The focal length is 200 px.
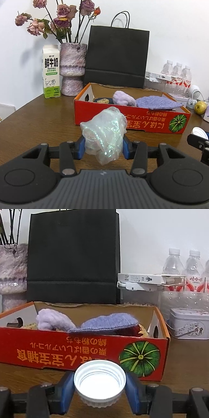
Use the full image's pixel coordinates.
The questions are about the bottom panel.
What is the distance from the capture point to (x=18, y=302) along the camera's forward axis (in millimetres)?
565

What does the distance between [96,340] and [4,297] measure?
1.343 ft

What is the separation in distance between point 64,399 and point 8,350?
26.0 cm

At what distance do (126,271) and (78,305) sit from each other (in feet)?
0.620

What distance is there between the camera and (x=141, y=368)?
0.282 m

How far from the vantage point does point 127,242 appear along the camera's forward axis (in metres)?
0.577

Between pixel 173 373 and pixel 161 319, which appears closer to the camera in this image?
pixel 173 373

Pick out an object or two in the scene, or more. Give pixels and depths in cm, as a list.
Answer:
- tin [191,322]: 45.7 cm
- white bottle cap [99,383]: 13.5 cm

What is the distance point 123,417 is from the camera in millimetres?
211

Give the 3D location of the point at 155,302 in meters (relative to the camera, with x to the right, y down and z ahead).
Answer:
(0.129, -0.028, 0.503)

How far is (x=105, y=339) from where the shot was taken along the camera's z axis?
0.914 feet

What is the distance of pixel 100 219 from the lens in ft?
1.520

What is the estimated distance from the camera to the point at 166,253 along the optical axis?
56.4 centimetres

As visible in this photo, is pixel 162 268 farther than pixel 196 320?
Yes

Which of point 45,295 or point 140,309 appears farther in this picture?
point 45,295

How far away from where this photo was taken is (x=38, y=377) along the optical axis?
0.946 feet

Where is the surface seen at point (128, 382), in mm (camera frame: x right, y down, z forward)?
(16, 44, 124)

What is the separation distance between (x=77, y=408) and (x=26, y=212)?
64.3 cm
